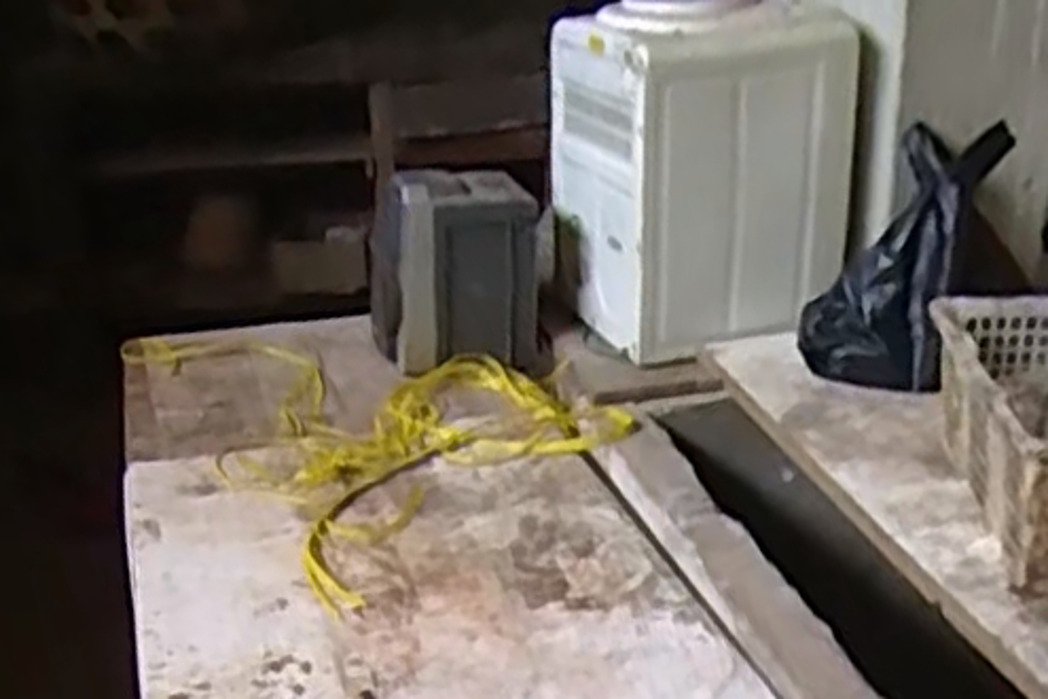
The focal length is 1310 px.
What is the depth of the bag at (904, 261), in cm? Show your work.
Edges: (1005, 121), (853, 385)
True size ≈ 36.7 cm
Size in pixels = √((1005 - 853)² + (385 - 121)²) = 305 px
Distance = focal length × true size / size in pixels = 1310 × 36.7 / 305 = 157.6 cm
